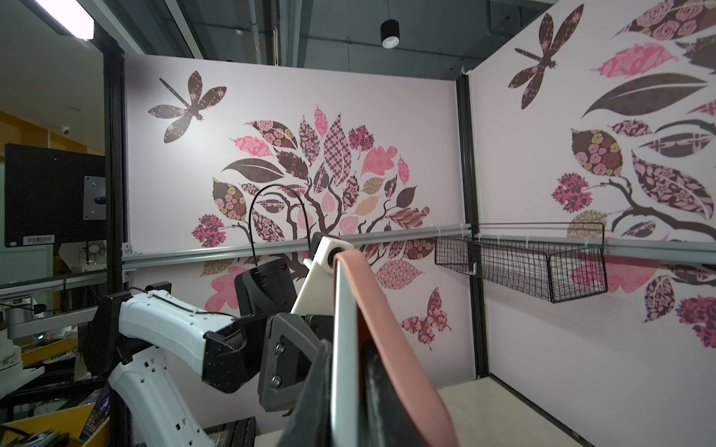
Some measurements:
Question: How far into the scene is the case near 388,340, counting from the camera (centimetres)? Answer in JSON.
Answer: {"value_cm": 7.8}

Question: How far is it from the phone near 342,348 over to the case near 388,340 (centimetres)? Answer in JSON.
Answer: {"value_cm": 1.4}

Question: Depth to the point at 339,364, please. Answer in centimetres. Answer in JSON.
Answer: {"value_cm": 7.4}

Question: How far would I have to move to get from the point at 469,81 to the point at 339,364 in a straight line (centimetres)? Answer in JSON.
Answer: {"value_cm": 101.0}

Question: Report the point-to-point distance between the point at 154,235 and the point at 123,202. Answer in centimetres. Answer in JSON.
Answer: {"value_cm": 10.6}

